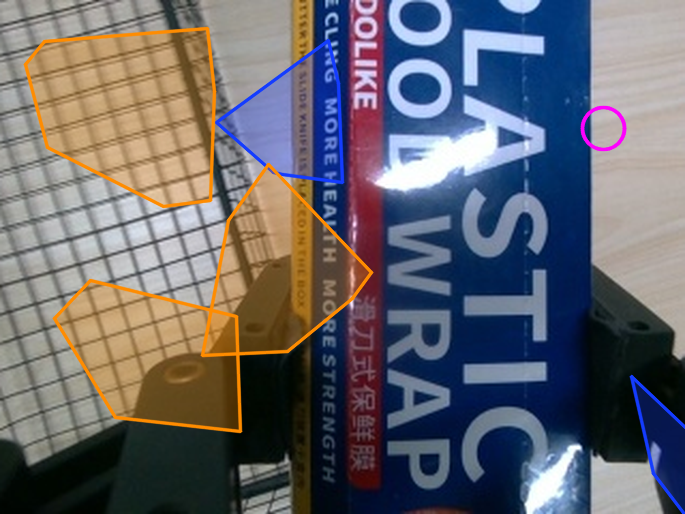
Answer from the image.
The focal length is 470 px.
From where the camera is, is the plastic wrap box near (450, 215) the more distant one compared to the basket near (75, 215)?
No
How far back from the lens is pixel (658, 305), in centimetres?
23.9 cm
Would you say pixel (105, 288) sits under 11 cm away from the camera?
No
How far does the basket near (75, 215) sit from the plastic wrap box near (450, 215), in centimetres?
21.9 cm
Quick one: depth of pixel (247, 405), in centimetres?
7.4 cm
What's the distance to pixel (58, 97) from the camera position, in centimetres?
23.4 cm
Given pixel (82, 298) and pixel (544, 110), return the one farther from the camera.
Pixel (82, 298)
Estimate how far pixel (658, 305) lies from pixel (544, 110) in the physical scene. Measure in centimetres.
21.9 cm
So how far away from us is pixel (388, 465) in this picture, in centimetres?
7.3 cm
